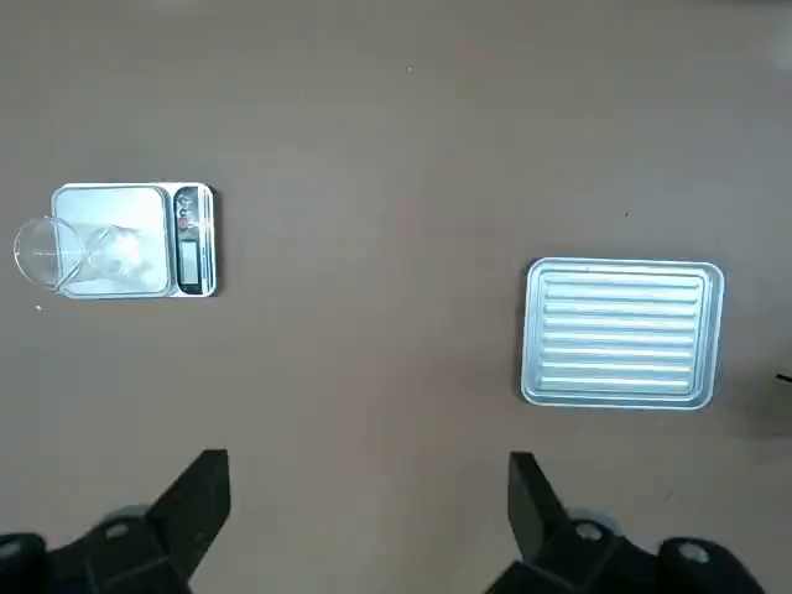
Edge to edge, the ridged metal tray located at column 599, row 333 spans 25.9 centimeters.
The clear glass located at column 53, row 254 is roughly 7.4 centimeters across.
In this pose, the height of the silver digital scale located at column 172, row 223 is 2.2 centimeters.
